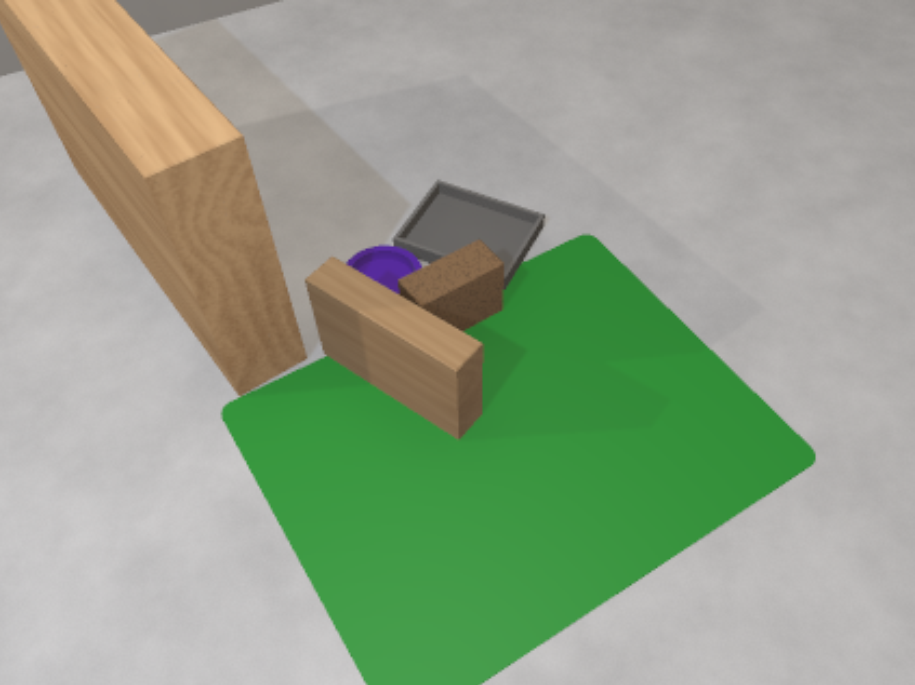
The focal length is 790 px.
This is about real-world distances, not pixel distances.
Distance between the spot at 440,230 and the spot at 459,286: 0.096 m
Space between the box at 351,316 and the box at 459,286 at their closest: 0.015 m
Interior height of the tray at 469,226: 0.009 m
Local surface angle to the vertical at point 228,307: 0°
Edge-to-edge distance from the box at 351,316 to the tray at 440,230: 0.072 m
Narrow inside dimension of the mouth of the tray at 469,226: 0.058 m
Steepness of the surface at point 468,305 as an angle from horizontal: 90°
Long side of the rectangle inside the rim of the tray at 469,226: 0.075 m
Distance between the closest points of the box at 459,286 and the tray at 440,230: 0.004 m
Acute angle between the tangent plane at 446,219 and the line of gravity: 90°
